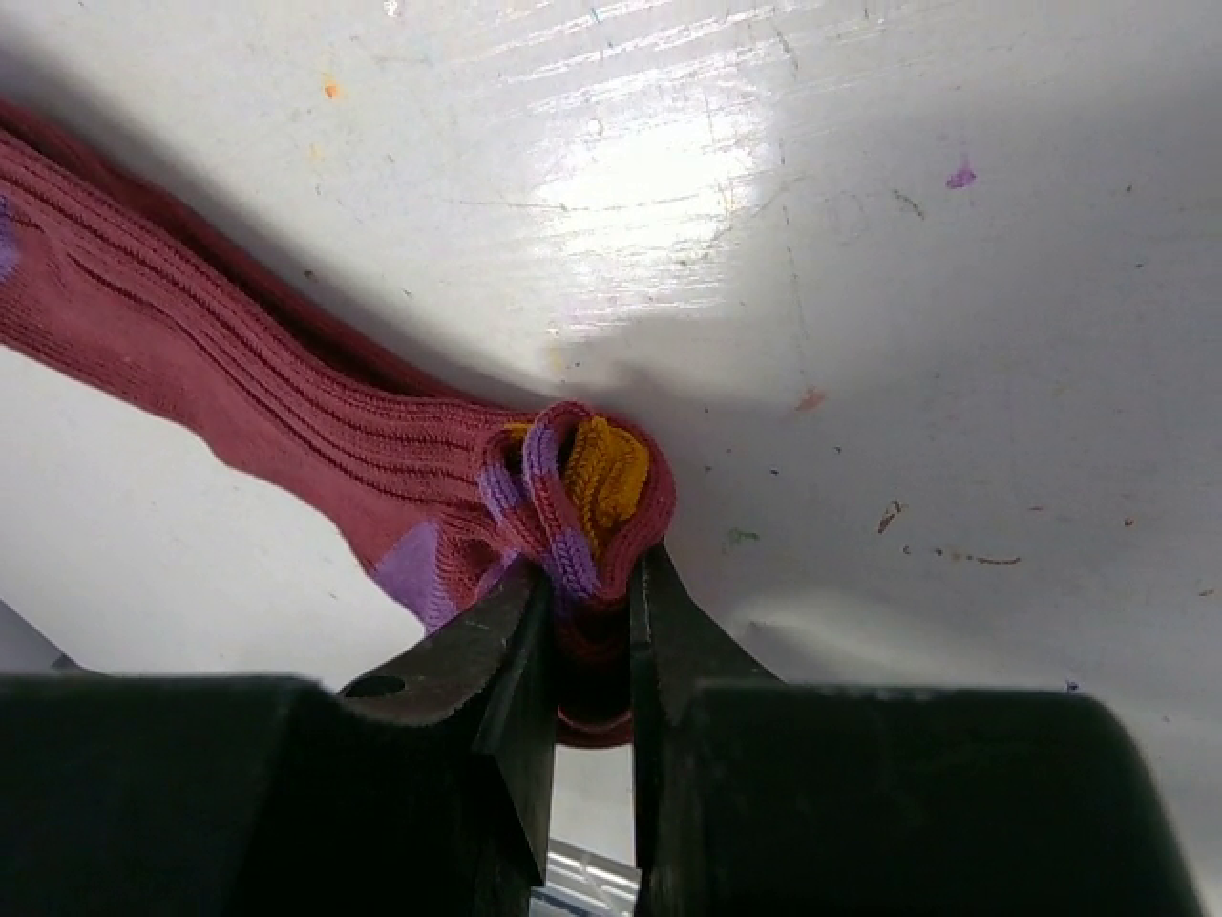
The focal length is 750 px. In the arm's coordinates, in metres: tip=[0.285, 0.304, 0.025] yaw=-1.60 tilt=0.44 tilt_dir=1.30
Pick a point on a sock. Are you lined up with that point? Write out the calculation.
Sock: pixel (443, 486)
Going straight down, the gripper lands at: (630, 499)
Error right in the picture ≈ -0.040 m
Error up in the picture ≈ -0.003 m
Picture right, in the arm's axes = (cos(yaw), sin(yaw)) = (cos(-1.60), sin(-1.60)) = (-0.029, -1.000)
Picture up, in the arm's axes = (-sin(yaw), cos(yaw)) = (1.000, -0.029)
Move = error right · picture right + error up · picture up = -0.040 · (-0.029, -1.000) + (-0.003) · (1.000, -0.029) = (-0.002, 0.040) m
Target = tip + move = (0.285, 0.304) + (-0.002, 0.040) = (0.283, 0.344) m
Distance to move = √((-0.002)² + 0.040²) = 0.040 m
Lined up (within 0.02 m)? 0.040 ≥ 0.02, so no
